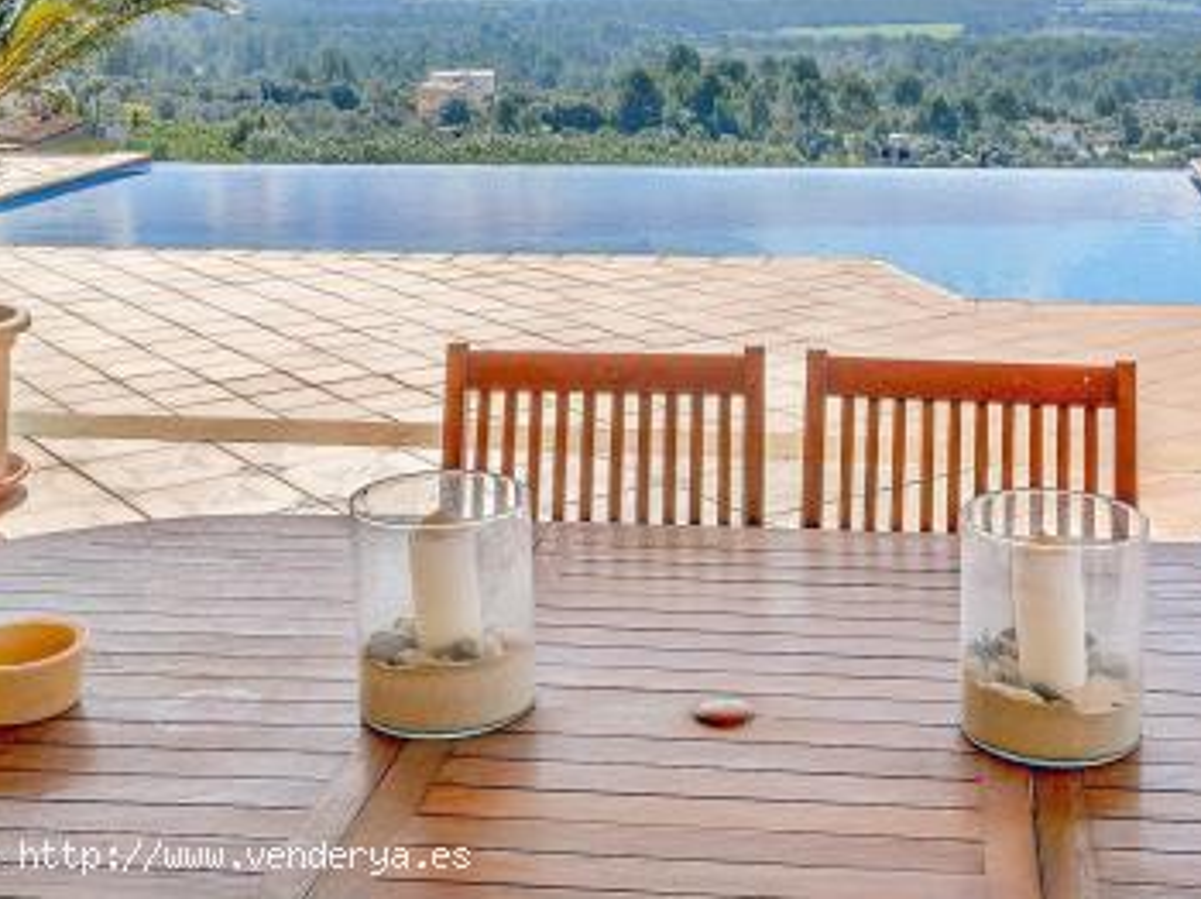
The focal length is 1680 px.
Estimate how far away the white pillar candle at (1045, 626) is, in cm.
122.9
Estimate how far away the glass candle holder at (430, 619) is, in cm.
128.5
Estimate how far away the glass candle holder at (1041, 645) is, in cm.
123.2
